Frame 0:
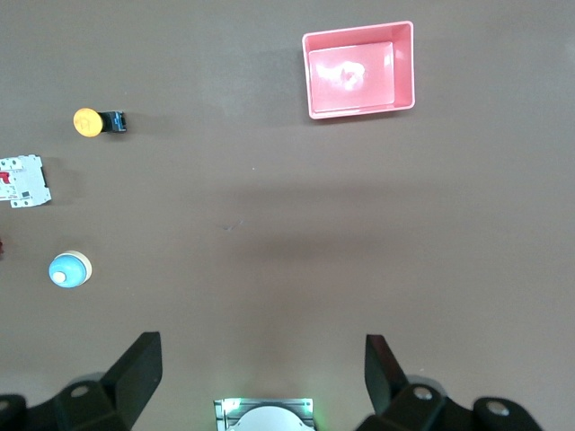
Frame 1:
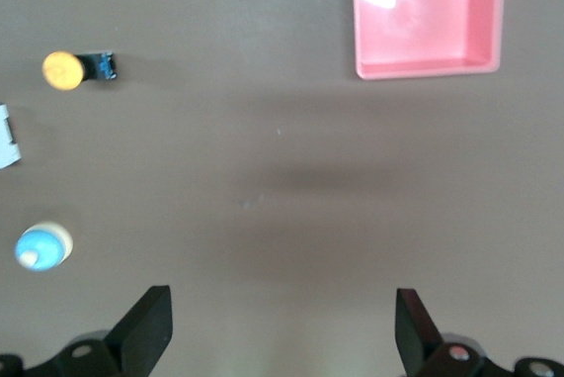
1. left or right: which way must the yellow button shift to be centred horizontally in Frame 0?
right
